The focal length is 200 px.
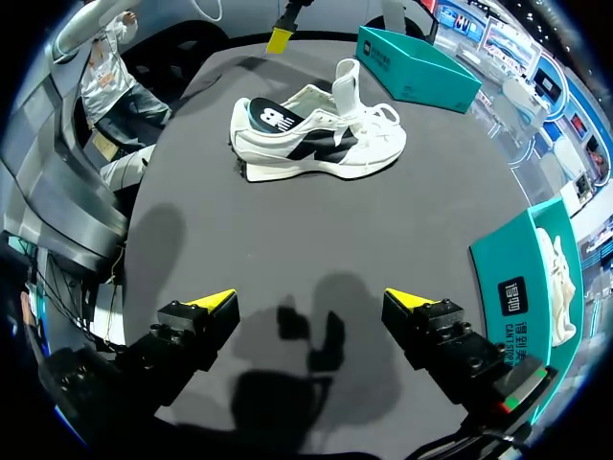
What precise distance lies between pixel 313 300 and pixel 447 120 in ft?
1.884

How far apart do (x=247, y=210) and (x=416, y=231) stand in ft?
0.851

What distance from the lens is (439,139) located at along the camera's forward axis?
38.4cm

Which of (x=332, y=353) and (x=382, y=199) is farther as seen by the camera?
(x=382, y=199)

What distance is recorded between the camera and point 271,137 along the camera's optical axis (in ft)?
0.803

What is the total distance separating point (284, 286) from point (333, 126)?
0.219 m

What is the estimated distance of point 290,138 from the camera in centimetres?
24.6

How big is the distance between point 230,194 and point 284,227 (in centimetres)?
10.8

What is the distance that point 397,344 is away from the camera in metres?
0.215

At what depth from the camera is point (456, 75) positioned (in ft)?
1.096

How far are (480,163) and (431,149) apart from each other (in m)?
0.165

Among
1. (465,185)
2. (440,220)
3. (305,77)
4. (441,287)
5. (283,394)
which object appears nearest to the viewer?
(283,394)

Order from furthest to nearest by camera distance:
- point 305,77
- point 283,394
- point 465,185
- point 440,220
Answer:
point 305,77
point 465,185
point 440,220
point 283,394

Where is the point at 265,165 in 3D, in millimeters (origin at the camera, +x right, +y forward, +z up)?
(-68, 293, 83)

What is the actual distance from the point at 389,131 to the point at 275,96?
0.302m

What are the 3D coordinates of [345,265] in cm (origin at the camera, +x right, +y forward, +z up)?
(4.6, 26.2, -6.0)

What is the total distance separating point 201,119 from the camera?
1.289 feet

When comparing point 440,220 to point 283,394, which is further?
point 440,220

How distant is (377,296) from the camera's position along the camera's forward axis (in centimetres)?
24.4

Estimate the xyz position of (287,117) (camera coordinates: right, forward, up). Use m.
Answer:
(-0.034, 0.268, 0.151)

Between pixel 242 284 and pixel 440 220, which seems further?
pixel 440 220

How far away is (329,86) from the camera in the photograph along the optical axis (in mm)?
454

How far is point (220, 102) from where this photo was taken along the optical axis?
423 millimetres
